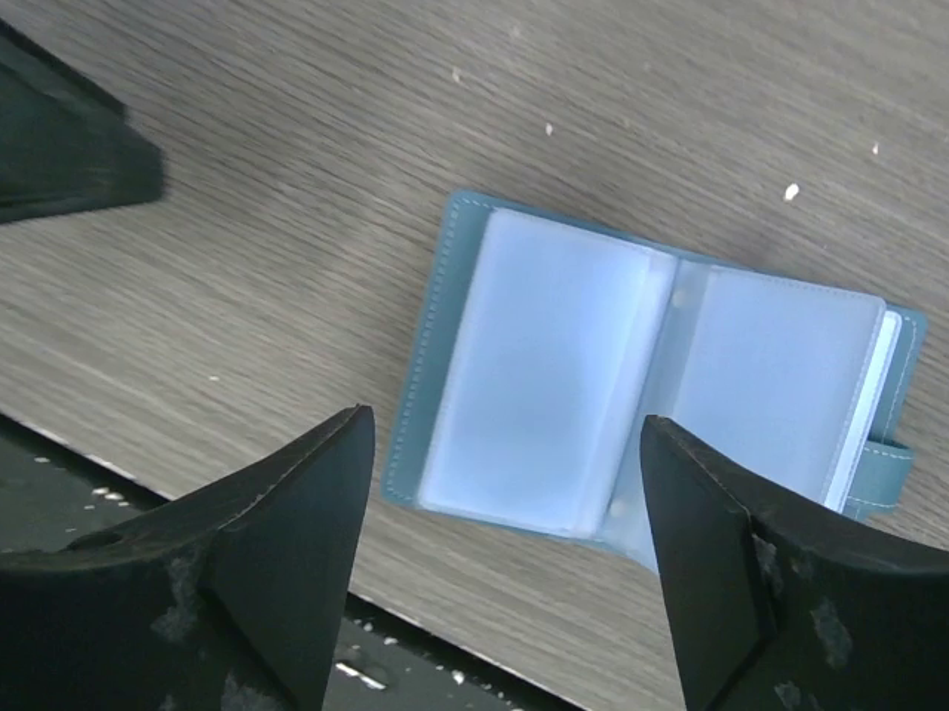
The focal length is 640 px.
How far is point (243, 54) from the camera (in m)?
0.208
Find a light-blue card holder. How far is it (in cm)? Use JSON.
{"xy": [595, 329], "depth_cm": 20.0}
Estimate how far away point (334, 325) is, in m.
0.217
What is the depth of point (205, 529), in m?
0.081
